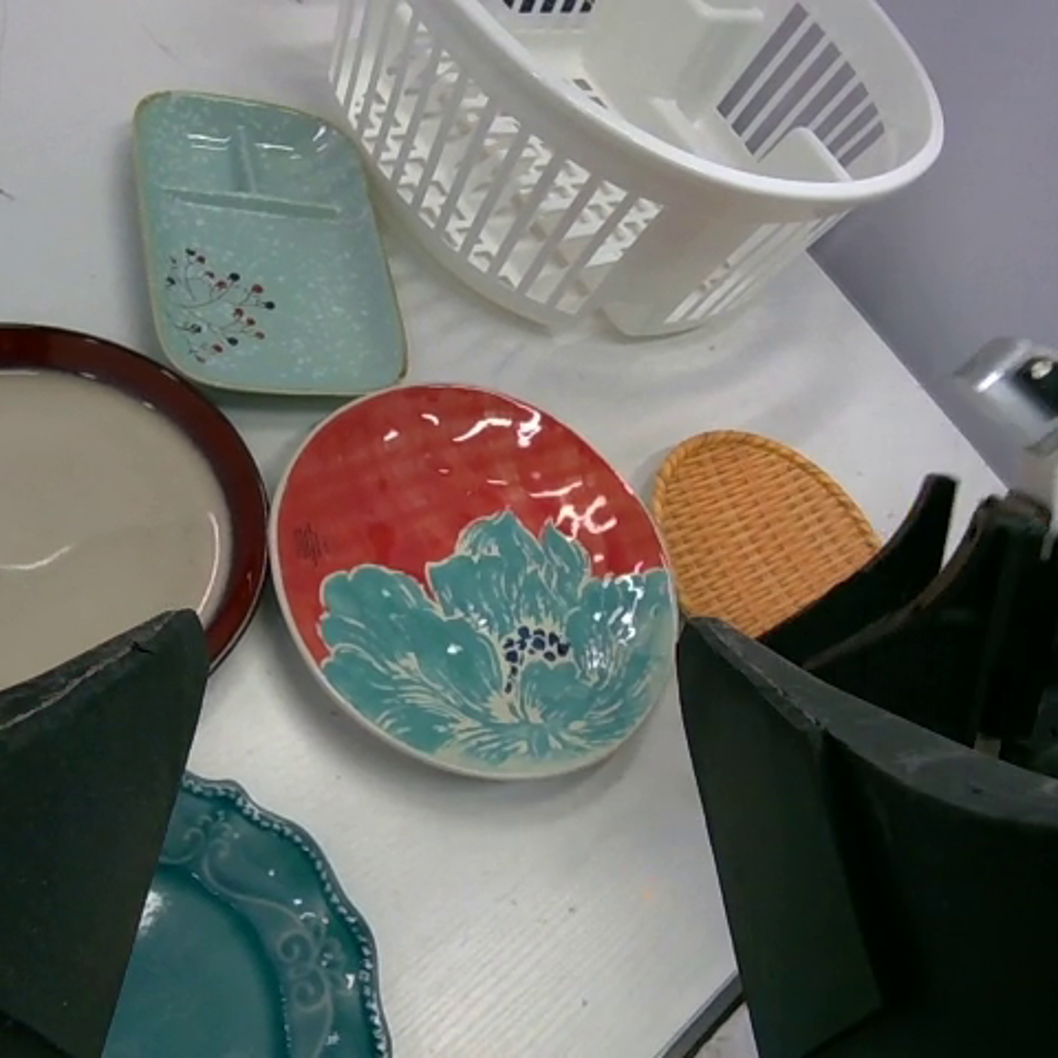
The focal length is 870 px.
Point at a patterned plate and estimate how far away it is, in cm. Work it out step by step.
Position in the image: (472, 578)
Endpoints: (293, 461), (652, 701)
Size in pixels = √((652 − 293)² + (701 − 461)²) = 432 px
Physical size ≈ 21.3 cm
Distance from the camera = focal length × physical size / size in pixels = 870 × 21.3 / 432 = 42.9 cm
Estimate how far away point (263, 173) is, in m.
0.512
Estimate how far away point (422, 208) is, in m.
0.539
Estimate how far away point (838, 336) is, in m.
0.701
